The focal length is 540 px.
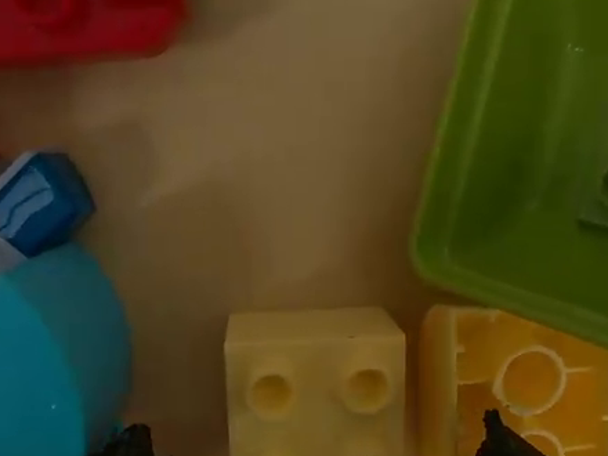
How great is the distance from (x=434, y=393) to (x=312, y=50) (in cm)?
7.1

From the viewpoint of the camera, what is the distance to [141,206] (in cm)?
10.8

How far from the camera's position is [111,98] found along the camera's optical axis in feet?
0.344

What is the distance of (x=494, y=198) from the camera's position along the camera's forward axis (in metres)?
0.106

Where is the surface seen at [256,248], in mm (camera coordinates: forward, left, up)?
(111, 10, -4)

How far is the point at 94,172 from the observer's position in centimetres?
10.6

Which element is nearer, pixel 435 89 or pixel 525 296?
pixel 525 296

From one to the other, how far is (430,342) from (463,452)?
22 millimetres

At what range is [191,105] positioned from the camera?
106mm

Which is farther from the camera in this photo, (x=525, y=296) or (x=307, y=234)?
(x=307, y=234)

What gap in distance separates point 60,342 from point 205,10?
6.5 cm

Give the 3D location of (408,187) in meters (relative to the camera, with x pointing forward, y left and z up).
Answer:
(0.112, -0.021, 0.008)

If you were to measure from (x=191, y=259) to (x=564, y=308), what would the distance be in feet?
0.228

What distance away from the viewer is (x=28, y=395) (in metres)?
0.080

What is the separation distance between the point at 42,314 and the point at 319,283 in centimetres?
5.3

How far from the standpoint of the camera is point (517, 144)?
0.106 meters

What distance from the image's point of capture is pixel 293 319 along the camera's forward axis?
4.24 inches

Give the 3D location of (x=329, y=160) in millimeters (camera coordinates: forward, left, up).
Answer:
(110, -5, 13)

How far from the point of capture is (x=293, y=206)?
11.0cm

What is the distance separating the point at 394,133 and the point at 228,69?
0.115 ft
